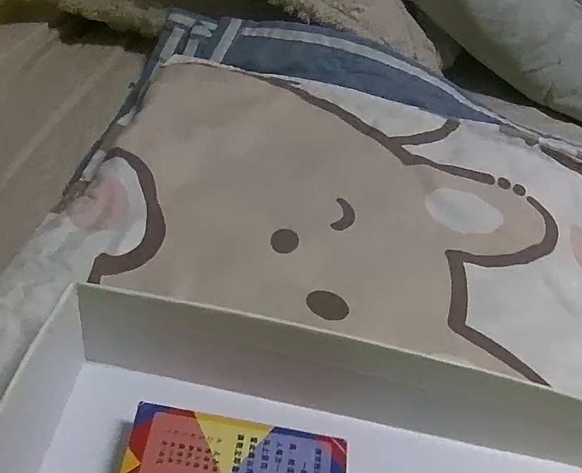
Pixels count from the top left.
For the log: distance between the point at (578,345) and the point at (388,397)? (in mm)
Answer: About 184 mm.
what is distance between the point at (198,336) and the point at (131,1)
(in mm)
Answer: It comes to 445 mm.
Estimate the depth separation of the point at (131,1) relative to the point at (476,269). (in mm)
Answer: It's 162 mm farther away.
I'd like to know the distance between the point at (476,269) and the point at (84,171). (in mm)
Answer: roughly 274 mm
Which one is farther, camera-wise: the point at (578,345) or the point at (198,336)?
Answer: The point at (578,345) is the more distant one.
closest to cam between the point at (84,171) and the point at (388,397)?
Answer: Closer: the point at (388,397)
